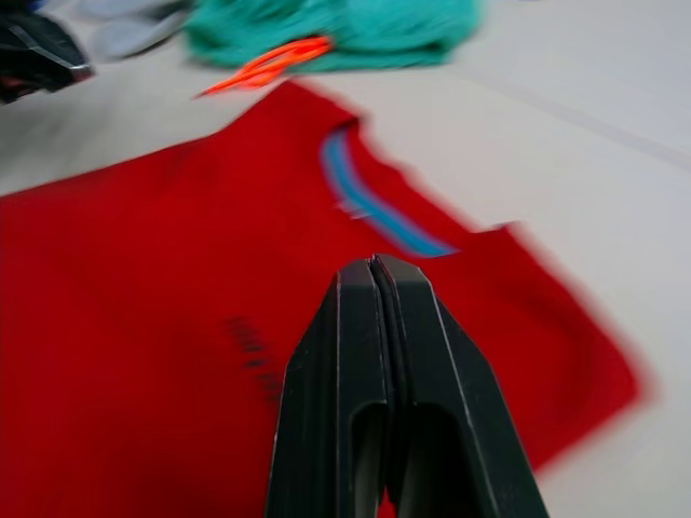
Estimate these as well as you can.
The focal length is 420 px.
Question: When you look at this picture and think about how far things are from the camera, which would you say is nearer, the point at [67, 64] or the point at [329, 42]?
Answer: The point at [67, 64], it seems.

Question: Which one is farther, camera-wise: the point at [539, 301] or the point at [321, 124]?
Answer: The point at [321, 124] lies farther out.

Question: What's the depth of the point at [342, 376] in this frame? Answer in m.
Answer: Its depth is about 0.058m.

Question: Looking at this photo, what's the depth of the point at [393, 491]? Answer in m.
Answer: I'd estimate 0.064m.

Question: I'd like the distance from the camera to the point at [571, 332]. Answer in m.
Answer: 0.149m from the camera.

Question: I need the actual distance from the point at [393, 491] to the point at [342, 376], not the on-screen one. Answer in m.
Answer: Roughly 0.022m.

